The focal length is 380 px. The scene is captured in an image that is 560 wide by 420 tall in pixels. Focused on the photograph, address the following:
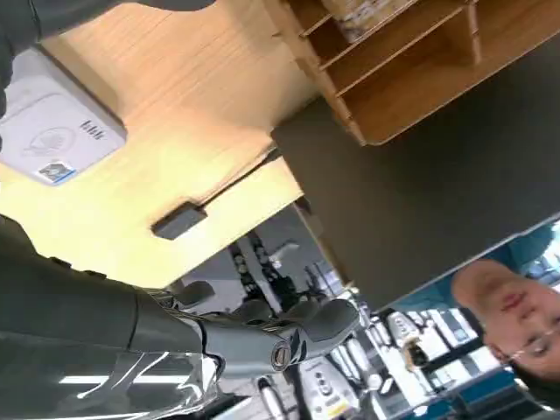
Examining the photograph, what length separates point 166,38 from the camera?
0.295 m

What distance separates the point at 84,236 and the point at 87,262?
81 mm

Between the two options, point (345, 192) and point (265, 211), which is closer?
point (345, 192)

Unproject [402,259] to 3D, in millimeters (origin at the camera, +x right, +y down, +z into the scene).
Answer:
(104, 42, 328)

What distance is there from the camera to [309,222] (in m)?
3.028

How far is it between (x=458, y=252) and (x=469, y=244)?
0.010 metres

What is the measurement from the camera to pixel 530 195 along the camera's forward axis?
30.4 centimetres

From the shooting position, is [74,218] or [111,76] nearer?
[111,76]

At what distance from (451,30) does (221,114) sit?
225 mm

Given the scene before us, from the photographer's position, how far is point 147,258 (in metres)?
0.618

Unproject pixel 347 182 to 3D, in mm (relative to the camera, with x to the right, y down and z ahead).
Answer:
(67, -27, 382)

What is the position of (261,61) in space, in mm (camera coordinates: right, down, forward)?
(-19, -143, 365)

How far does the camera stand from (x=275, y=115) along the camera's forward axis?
456mm

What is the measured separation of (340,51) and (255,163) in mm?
295

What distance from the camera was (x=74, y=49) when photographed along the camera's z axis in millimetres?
259

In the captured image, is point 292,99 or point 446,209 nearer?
point 446,209

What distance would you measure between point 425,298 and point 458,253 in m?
0.643

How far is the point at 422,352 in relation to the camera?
4.100 metres

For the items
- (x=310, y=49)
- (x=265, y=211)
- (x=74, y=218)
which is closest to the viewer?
(x=310, y=49)

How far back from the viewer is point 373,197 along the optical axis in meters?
0.363

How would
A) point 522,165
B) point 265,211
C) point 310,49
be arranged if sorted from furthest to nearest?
1. point 265,211
2. point 522,165
3. point 310,49

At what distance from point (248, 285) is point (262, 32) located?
87.47 inches

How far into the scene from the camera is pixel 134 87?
0.316 m
